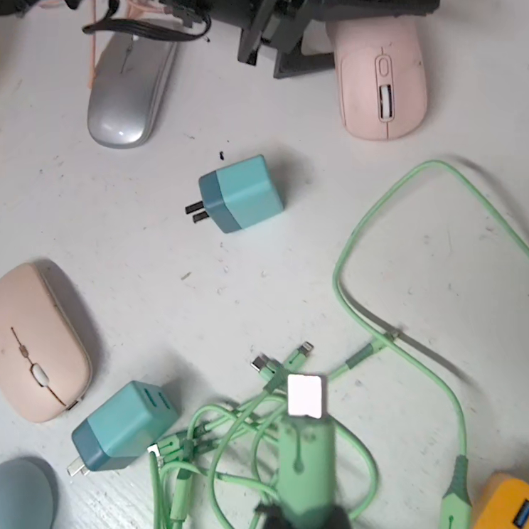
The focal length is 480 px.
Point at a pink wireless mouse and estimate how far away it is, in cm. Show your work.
Pixel: (377, 57)
Endpoints: (338, 84), (423, 71)
Apparent size = √((423 - 338)² + (84 - 71)²) = 86 px
Physical size ≈ 5.7 cm
Depth = focal length × physical size / apparent size = 480 × 5.7 / 86 = 31.8 cm
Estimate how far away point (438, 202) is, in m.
0.32
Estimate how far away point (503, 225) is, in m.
0.30
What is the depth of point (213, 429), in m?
0.30
